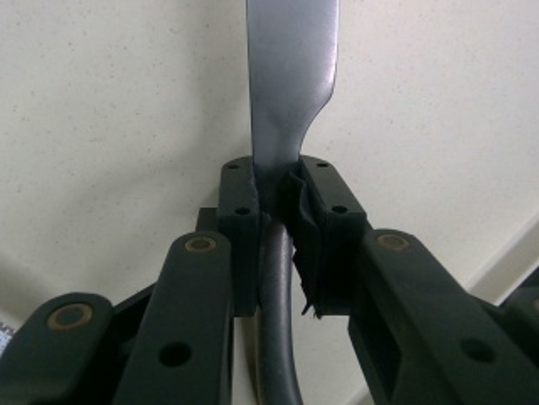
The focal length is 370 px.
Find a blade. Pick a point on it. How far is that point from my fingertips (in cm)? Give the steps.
Where the fingertips would meet: pixel (282, 209), depth ≈ 11.2 cm
Blade: pixel (292, 26), depth ≈ 8.4 cm
Forward = object depth - fingertip depth = 8.4 - 11.2 = -2.8 cm
Right of the fingertips ≈ 0.0 cm
Down from the fingertips ≈ -4.2 cm
Distance = √(forward² + right² + down²) = √((-2.8)² + 0.0² + (-4.2)²) = 5.0 cm
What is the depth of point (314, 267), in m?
0.082
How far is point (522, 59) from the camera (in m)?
0.144
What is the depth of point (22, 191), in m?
0.103
